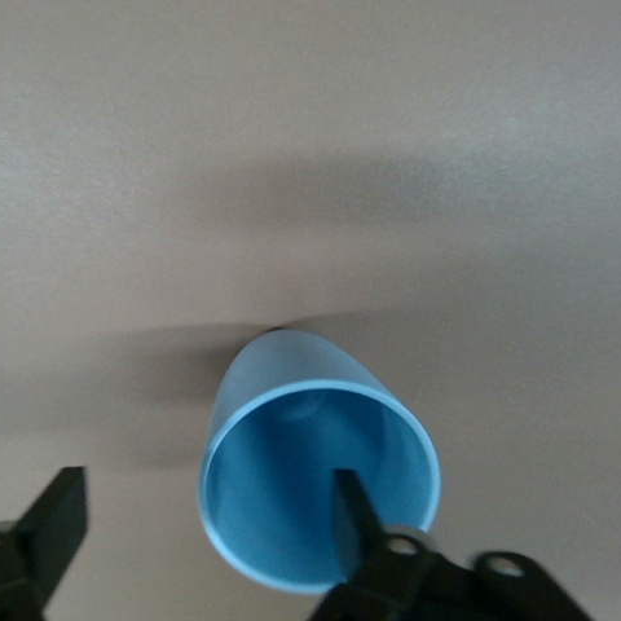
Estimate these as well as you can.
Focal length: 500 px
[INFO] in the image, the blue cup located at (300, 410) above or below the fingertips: above
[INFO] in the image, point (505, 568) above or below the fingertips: below
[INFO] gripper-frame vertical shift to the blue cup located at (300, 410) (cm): up 0.6
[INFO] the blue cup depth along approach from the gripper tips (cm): 9.1
